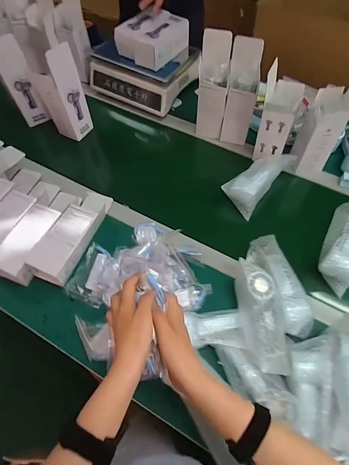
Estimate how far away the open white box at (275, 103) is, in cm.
71.1
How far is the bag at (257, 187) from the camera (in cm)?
73.4
